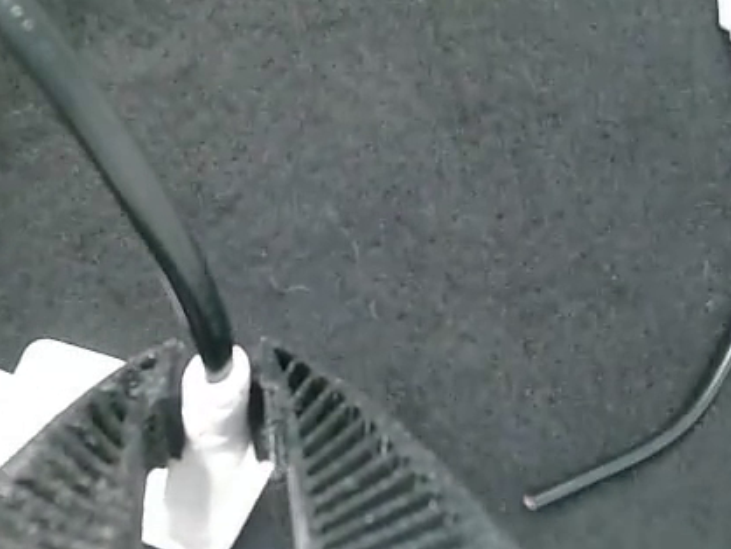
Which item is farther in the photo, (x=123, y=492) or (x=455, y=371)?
(x=455, y=371)

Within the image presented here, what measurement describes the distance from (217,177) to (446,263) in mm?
59

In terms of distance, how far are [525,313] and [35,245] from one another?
11.6 centimetres

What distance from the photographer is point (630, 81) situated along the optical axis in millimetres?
223

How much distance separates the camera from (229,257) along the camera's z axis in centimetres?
18.4

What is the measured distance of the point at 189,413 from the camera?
126 mm

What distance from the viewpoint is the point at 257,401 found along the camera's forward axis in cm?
13.1

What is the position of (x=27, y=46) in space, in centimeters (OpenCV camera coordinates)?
(-3.9, -2.7, 8.9)

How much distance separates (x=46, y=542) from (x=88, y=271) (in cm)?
9.9

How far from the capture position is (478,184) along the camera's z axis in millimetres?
204

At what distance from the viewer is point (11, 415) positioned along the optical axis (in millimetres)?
155

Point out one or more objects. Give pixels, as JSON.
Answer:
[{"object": "cable", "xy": [63, 84]}, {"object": "held plug", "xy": [198, 474]}]

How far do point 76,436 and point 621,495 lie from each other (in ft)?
0.422

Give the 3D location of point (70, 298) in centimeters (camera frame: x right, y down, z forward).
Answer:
(-6.6, 0.5, 17.3)

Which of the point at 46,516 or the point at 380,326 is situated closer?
the point at 46,516

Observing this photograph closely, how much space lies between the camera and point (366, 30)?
21.2 cm

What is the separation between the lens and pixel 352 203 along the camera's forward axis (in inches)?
7.67

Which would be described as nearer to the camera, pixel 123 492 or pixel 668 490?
pixel 123 492
